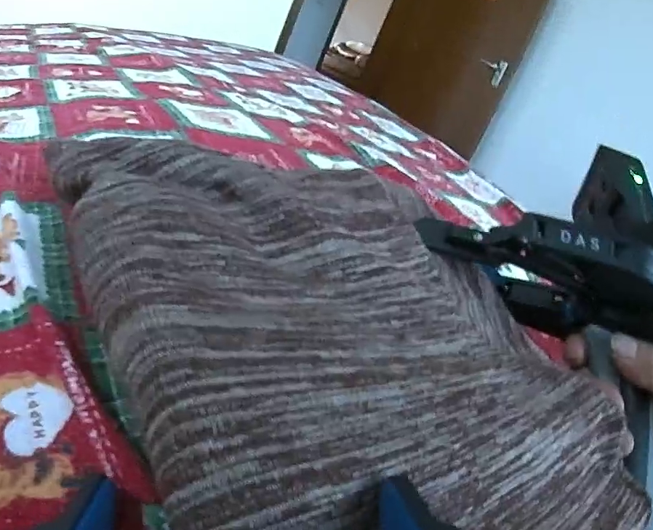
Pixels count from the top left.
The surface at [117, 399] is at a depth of 12 centimeters.
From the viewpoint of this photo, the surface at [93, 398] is 12 centimeters away.
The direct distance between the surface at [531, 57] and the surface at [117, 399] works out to 248 centimeters.
